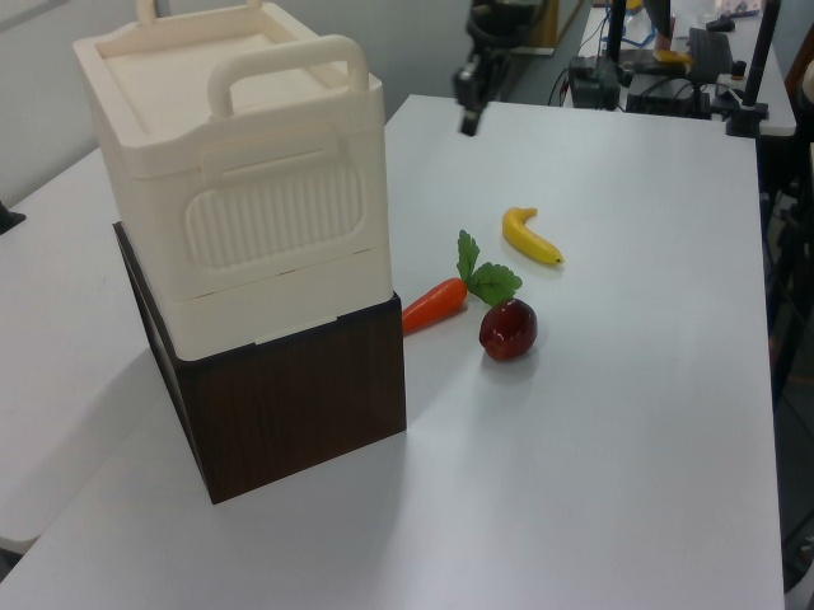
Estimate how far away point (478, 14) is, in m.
0.909
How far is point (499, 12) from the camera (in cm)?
89.3
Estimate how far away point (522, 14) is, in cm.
89.8
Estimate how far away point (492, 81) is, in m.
0.968
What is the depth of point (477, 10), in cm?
91.0
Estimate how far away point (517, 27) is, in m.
0.907
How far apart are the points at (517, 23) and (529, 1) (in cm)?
2.9
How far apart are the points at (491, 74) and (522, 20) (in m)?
0.074
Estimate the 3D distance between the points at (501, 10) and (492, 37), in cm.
3.2
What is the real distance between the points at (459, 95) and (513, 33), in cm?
9.9
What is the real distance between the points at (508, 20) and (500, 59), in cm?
7.1
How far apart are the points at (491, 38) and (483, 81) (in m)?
0.060
